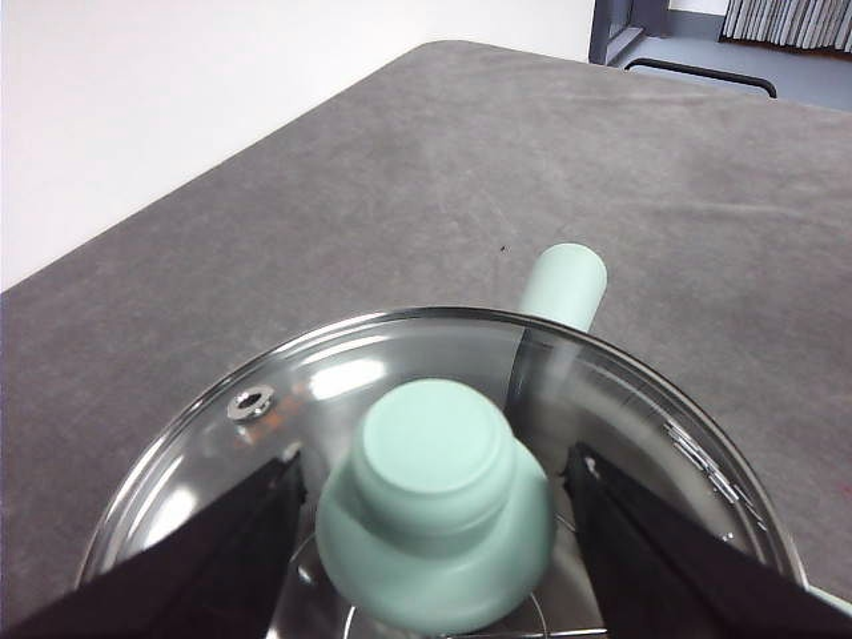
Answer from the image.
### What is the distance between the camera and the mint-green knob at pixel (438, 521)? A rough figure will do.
4 inches

